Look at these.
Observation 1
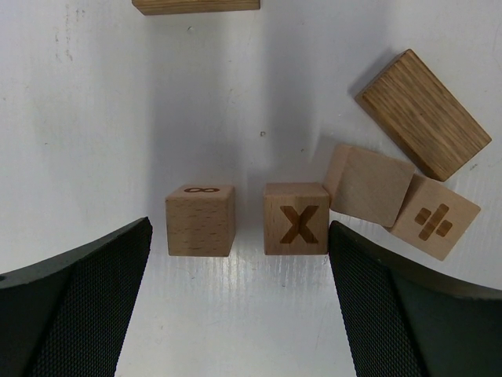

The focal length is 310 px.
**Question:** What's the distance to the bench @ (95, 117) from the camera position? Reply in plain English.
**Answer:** 166 millimeters or so.

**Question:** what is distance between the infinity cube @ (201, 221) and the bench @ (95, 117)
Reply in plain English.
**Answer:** They're about 85 millimeters apart.

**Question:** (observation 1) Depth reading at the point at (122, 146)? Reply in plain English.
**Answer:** Close to 168 millimeters.

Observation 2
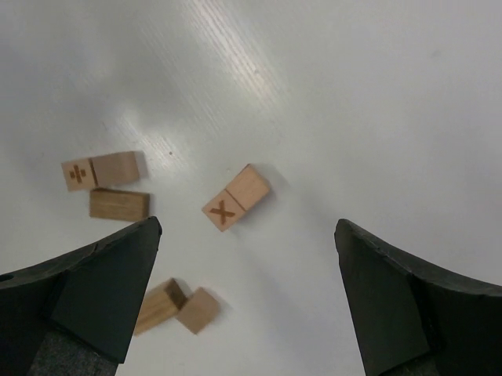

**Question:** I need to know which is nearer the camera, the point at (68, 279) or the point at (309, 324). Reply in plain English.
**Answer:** The point at (68, 279) is closer to the camera.

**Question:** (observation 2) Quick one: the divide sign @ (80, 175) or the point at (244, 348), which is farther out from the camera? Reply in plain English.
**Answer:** The farther one is the point at (244, 348).

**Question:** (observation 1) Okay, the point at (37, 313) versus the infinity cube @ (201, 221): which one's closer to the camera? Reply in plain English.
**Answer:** The point at (37, 313).

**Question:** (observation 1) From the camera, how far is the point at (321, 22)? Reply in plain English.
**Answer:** About 150 millimeters.

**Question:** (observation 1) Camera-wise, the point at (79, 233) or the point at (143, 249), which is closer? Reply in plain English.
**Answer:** The closer one is the point at (143, 249).

